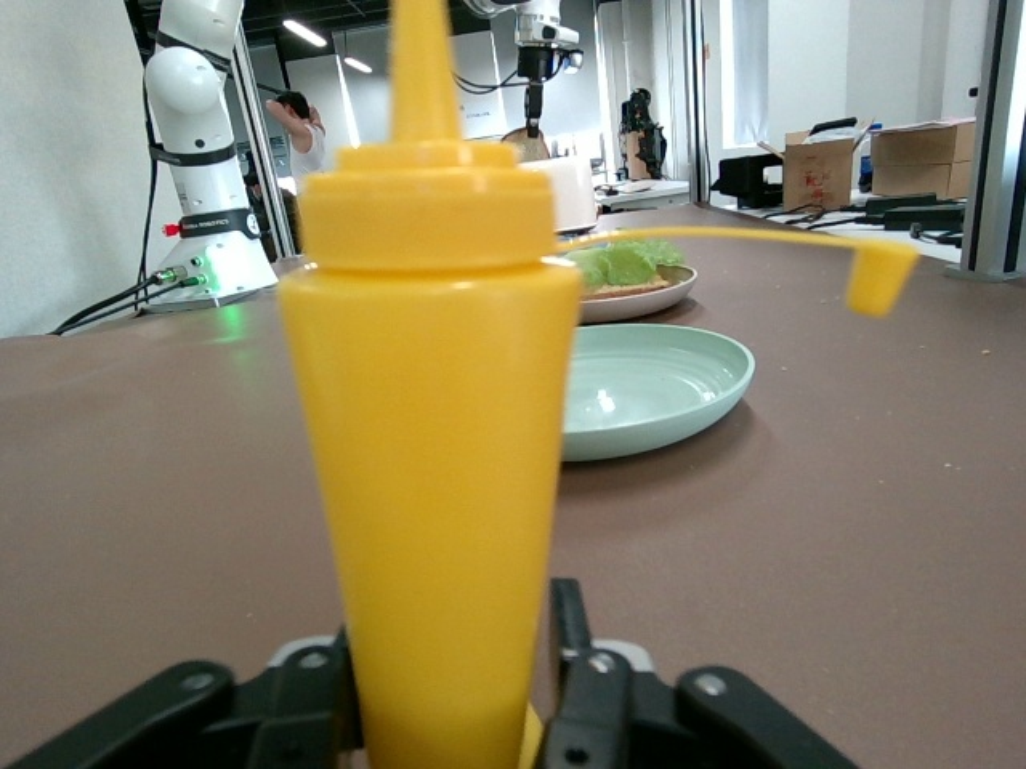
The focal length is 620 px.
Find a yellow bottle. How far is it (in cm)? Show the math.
Position in the image: (435, 450)
Edge pixels: (298, 384), (566, 384)
Span in the image = 566 − 298 = 268 px
Physical span ≈ 3.5 cm
Distance from the camera = focal length × physical span ÷ span in the image = 620 × 3.5 ÷ 268 = 8.1 cm
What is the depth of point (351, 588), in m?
0.090
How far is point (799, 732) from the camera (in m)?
0.096
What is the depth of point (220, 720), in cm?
10.5
